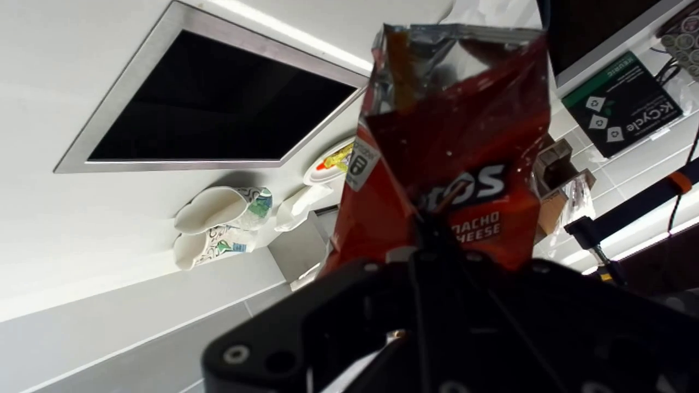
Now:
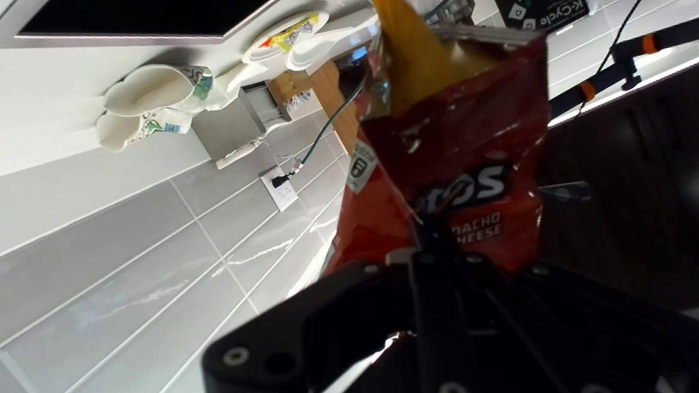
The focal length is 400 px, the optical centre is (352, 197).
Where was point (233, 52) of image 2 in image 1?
[294, 174]
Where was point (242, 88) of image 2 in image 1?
[314, 212]
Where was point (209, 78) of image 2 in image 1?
[269, 198]
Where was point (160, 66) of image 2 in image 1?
[222, 187]
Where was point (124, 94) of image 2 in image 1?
[192, 215]
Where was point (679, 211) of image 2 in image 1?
out of view
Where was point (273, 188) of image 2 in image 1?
hidden
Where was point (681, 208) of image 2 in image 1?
out of view
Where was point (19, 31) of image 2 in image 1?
[89, 158]
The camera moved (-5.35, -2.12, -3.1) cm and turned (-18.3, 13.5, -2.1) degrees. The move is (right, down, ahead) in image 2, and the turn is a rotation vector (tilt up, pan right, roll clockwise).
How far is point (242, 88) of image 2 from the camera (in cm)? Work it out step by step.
In image 1: (314, 212)
Lens distortion: small
Corrected for the turn = (314, 212) rotated by (18.3, -13.5, 2.1) degrees = (212, 74)
Parallax in x = 212 − 242 = -30 px
Pixels from centre = 212 − 352 = -140 px
Depth = (focal length × move right − pixels from centre × move ahead) / parallax = (400 × (-5.35) − (-140) × (-3.1)) / (-30) = (-2140 − 434) / (-30) = -2574 / (-30) = 85.8 cm
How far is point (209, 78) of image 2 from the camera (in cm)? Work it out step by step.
In image 1: (269, 198)
Lens distortion: small
Corrected for the turn = (269, 198) rotated by (18.3, -13.5, 2.1) degrees = (157, 54)
Parallax in x = 157 − 209 = -52 px
Pixels from centre = 157 − 352 = -195 px
Depth = (focal length × move right − pixels from centre × move ahead) / parallax = (400 × (-5.35) − (-195) × (-3.1)) / (-52) = (-2140 − 604.5) / (-52) = -2744.5 / (-52) = 52.8 cm
